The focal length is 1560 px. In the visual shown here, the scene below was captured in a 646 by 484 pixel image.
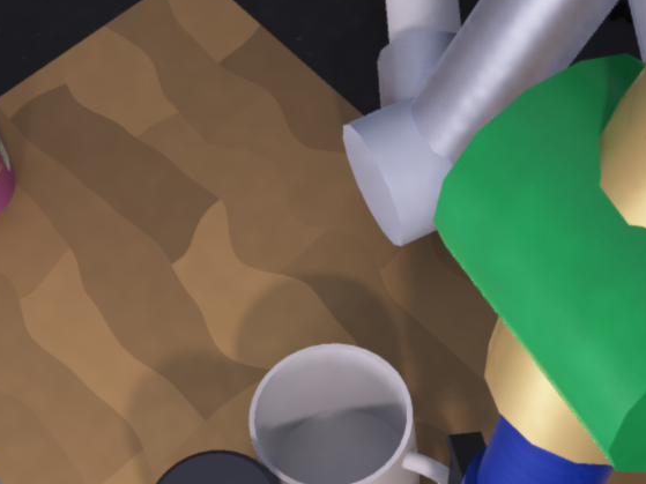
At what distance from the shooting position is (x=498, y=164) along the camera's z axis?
0.535 metres

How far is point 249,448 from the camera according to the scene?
0.938m

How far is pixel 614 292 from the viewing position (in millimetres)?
502

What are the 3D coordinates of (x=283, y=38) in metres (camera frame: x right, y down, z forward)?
(-0.028, -0.145, 1.107)

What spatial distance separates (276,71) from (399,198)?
0.219 metres

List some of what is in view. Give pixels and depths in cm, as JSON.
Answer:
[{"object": "mug", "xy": [341, 437], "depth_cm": 93.2}]

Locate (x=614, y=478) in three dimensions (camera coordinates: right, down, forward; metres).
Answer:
(0.168, 0.137, 0.906)

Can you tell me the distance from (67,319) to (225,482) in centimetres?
23.5

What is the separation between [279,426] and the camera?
915 mm

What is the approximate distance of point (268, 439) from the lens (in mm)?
903

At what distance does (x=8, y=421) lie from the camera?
3.161 feet

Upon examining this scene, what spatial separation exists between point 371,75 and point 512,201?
561 mm

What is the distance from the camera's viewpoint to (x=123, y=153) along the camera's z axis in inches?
41.97

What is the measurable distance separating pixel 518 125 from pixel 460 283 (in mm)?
455

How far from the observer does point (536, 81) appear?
0.864 metres
